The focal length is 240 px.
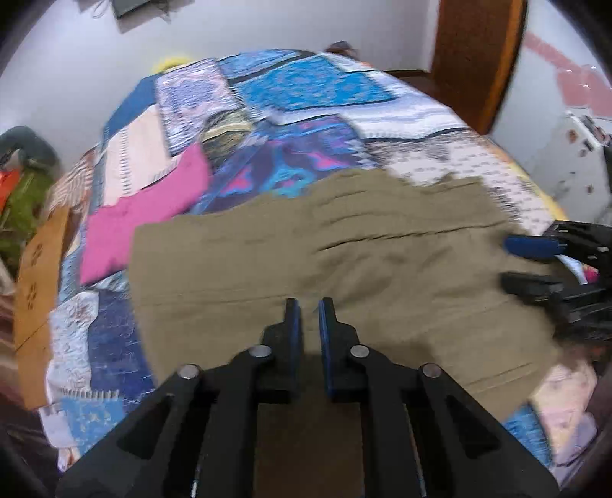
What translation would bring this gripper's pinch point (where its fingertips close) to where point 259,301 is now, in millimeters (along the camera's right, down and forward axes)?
(-26, -6, -9)

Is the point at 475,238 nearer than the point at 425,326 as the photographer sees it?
No

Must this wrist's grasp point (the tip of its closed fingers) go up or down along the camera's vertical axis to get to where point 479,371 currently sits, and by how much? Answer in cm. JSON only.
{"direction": "down", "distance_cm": 3.3}

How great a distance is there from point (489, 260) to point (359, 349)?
124mm

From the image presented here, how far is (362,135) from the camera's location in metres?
0.251

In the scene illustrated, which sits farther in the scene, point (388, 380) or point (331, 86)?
point (331, 86)

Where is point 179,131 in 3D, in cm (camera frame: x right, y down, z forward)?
(-24.7, -22.3, 36.7)

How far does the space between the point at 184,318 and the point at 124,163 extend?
431mm

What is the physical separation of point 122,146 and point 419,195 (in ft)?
1.815

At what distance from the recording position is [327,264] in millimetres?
132

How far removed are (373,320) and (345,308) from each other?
16 millimetres

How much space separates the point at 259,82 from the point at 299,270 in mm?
467

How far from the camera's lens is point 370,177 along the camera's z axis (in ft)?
0.547

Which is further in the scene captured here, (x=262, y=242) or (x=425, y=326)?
(x=262, y=242)

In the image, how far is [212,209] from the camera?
0.183 metres

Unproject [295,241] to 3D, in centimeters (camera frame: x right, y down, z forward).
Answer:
(-0.7, -0.4, 14.3)

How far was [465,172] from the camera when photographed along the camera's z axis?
0.245 meters

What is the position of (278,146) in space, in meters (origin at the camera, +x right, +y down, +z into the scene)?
(-0.030, -0.105, 0.230)

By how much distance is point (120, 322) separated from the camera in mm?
170

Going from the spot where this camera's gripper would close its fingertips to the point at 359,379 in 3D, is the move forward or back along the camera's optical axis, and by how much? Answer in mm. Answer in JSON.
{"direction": "back", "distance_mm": 64}

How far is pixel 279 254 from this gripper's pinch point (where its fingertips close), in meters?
0.035

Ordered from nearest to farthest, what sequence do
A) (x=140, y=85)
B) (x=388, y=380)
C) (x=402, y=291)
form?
(x=388, y=380), (x=402, y=291), (x=140, y=85)

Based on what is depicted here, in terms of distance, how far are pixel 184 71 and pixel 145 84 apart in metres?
0.124

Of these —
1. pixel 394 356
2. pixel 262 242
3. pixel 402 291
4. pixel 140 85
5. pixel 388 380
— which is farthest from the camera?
pixel 140 85

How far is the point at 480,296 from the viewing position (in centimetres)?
11.6

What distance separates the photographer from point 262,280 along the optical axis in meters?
0.129

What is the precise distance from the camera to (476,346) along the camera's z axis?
0.099 m
